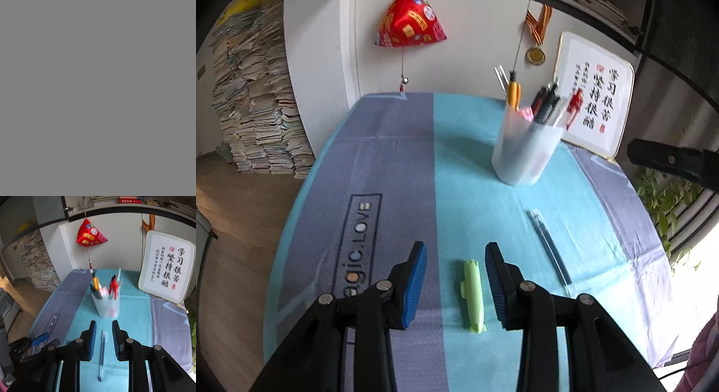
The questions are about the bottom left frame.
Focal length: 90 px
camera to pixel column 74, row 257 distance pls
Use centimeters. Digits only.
73.7
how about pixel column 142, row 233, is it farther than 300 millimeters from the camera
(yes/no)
Yes.
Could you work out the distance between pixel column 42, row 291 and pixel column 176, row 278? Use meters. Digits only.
1.727
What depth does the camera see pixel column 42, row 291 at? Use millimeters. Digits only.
1420
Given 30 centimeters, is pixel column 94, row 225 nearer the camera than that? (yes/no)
No.
